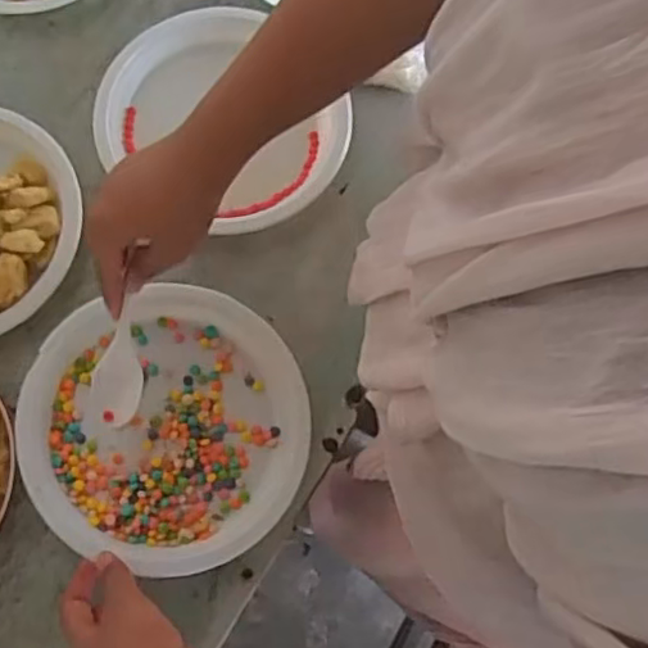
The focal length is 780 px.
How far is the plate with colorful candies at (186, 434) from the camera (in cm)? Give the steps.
Opposite edges: (14, 430), (312, 430)
Actual size ≈ 21.7 cm
Size in the image = 312 − 14 = 298 px
Depth = focal length × actual size / size in the image = 780 × 21.7 / 298 = 56.8 cm
